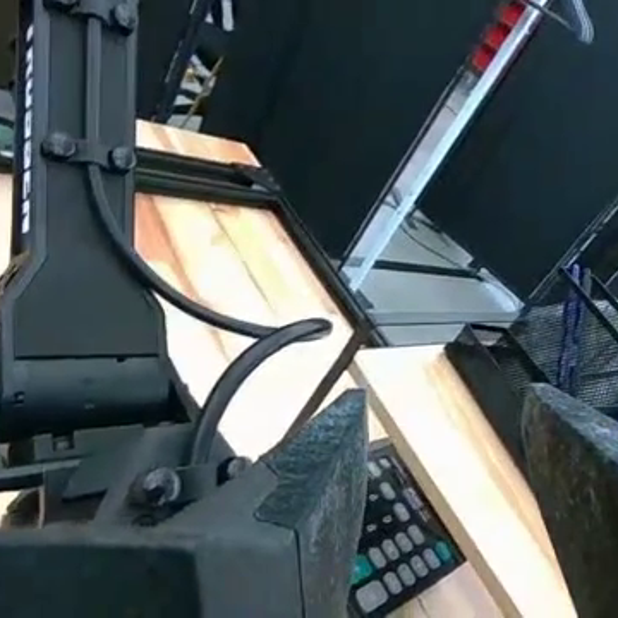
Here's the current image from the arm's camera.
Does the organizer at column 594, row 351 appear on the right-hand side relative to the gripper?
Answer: yep
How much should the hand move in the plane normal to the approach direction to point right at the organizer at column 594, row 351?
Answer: 5.8 in right, 4.9 in down
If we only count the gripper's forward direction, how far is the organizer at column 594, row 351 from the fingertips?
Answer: 11.7 in
